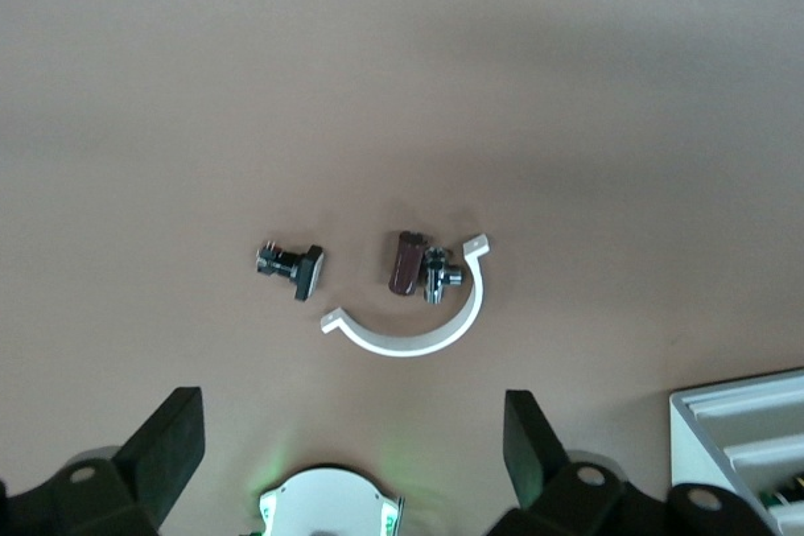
**sideways move needed to align with the white curved bracket? No need to be exact.**
Right by 5 cm.

**Is the gripper going to be short of the white curved bracket even after moving 62 cm in the direction it points?**
No.

